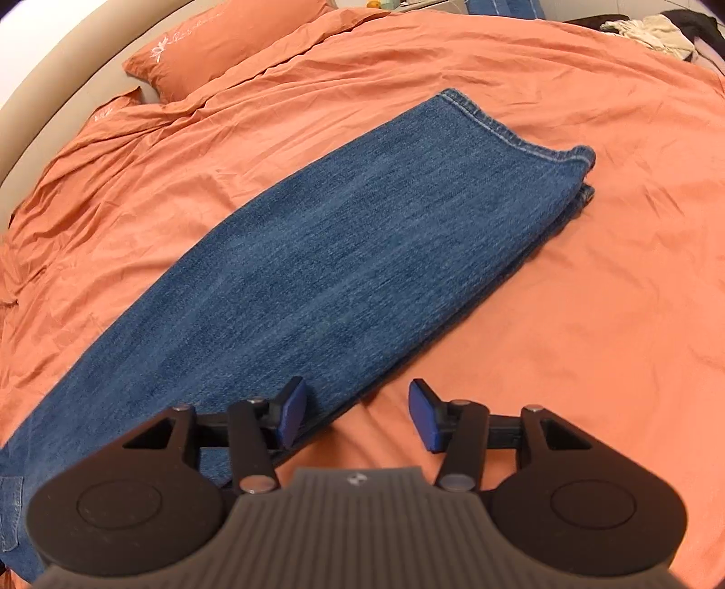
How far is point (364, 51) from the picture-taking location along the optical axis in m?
0.410

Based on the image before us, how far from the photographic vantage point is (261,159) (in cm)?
34.6

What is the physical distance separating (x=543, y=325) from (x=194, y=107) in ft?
2.890

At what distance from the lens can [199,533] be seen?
0.132ft

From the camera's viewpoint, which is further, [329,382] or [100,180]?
[100,180]

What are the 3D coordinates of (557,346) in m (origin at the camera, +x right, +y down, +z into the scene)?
(0.094, 0.020, 0.139)

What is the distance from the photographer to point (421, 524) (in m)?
0.045

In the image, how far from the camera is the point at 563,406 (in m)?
0.125

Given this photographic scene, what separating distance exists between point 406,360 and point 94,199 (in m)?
0.909

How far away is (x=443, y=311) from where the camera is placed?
0.149 metres

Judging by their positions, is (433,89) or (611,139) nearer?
(611,139)

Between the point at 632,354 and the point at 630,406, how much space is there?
0.026 m

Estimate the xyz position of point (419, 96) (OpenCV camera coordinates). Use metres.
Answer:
(0.065, -0.222, 0.307)

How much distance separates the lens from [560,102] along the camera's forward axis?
23.6 centimetres

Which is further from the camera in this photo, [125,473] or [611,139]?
[611,139]

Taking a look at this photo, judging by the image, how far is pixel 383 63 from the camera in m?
0.387

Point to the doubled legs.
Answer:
(344, 253)

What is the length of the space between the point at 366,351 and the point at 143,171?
2.164 feet
